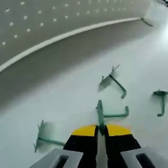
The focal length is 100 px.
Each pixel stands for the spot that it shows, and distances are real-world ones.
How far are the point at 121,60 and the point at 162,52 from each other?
149 millimetres

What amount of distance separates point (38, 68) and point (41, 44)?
0.182 feet

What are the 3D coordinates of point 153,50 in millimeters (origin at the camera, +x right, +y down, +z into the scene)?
(175, -83, 205)

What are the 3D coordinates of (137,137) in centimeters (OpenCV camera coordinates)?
(7.2, 7.8, 11.5)

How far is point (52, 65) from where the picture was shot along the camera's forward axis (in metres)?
0.17

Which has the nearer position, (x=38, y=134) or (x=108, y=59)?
(x=38, y=134)

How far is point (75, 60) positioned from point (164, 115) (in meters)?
0.19

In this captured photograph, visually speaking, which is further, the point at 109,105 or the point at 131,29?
the point at 131,29

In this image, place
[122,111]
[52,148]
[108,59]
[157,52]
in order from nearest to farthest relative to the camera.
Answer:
[52,148] < [122,111] < [108,59] < [157,52]

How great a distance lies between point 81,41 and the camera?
200 mm

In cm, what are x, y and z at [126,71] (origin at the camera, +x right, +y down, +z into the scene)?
(7.4, -2.2, 16.9)

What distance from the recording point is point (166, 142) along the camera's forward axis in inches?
4.13

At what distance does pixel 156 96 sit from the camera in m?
0.15

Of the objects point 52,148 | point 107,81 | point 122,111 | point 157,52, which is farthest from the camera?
point 157,52

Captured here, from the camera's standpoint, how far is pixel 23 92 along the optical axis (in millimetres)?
143

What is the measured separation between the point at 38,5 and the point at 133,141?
0.690 ft

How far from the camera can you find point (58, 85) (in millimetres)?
152

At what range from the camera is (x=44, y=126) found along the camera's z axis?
0.12m

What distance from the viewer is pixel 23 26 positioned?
13.0cm

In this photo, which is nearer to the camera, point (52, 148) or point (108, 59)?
point (52, 148)

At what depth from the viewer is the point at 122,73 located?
166 mm

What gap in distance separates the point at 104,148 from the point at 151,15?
59.1cm

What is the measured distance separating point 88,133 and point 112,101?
0.07 meters
